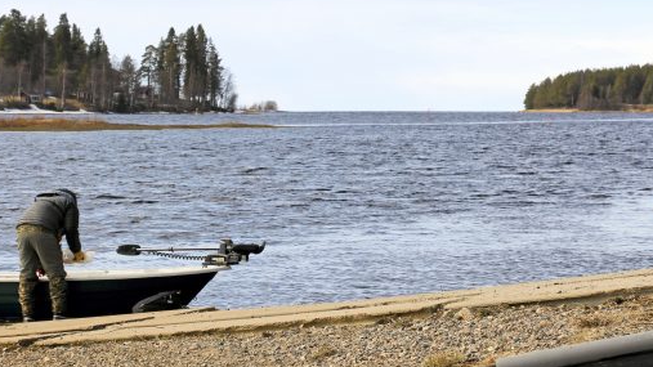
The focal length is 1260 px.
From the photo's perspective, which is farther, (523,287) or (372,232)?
(372,232)

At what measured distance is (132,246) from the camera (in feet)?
61.9

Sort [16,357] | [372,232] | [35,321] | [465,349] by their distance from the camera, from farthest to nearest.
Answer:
[372,232], [35,321], [16,357], [465,349]

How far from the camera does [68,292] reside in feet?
55.3

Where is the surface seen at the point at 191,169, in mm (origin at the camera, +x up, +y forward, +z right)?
(710, 63102, -6786)

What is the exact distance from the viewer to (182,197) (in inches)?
1756

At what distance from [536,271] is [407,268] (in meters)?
2.34

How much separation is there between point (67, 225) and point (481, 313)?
6.18 m

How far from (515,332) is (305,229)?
20317 millimetres

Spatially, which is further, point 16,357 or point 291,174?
point 291,174

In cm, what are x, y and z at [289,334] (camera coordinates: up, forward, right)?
(-150, 1251, -37)

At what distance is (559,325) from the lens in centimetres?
1144

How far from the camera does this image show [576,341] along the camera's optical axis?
1040 centimetres

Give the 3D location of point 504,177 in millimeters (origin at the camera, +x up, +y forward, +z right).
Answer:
(278, 54706, 7721)

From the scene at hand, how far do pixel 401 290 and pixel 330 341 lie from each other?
27.5 ft

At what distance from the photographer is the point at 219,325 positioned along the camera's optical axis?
13119 millimetres

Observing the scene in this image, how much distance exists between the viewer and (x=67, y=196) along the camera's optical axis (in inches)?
651

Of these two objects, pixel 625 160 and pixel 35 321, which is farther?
pixel 625 160

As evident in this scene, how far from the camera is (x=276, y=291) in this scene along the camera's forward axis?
66.0 feet

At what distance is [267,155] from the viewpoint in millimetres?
79942

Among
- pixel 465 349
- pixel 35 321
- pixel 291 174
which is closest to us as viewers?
pixel 465 349

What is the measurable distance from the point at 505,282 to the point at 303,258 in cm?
534

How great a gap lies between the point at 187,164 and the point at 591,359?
63.6 m
